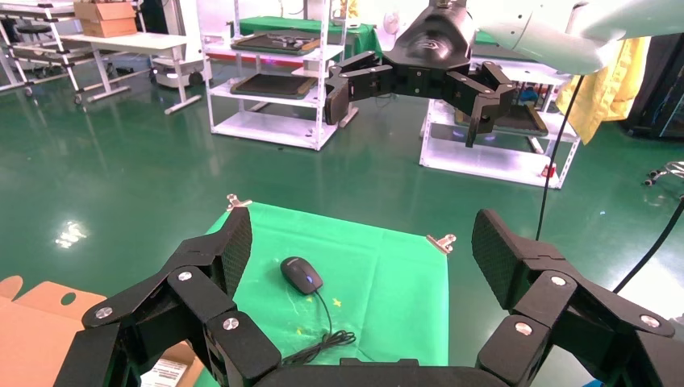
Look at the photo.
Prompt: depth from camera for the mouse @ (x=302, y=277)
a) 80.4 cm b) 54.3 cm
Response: a

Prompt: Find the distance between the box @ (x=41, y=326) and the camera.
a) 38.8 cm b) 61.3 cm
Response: b

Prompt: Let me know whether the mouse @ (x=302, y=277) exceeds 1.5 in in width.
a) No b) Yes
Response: b

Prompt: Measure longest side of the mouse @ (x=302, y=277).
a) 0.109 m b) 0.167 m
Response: a

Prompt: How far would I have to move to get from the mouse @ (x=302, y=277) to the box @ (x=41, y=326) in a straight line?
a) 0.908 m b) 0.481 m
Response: b

